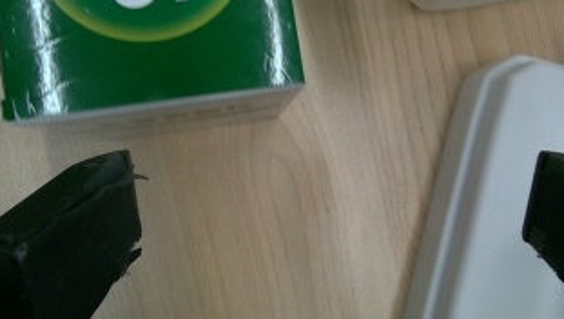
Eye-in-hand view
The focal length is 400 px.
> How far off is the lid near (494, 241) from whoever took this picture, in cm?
It's 16.4 cm away.
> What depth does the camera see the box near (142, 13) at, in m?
Depth: 0.100 m.
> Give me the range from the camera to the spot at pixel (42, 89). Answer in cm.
Close to 9.8 cm.
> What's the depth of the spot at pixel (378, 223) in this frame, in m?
I'd estimate 0.184 m.
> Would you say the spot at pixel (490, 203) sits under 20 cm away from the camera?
Yep.
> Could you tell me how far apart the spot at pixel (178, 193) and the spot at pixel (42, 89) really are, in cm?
Looks like 8.3 cm.
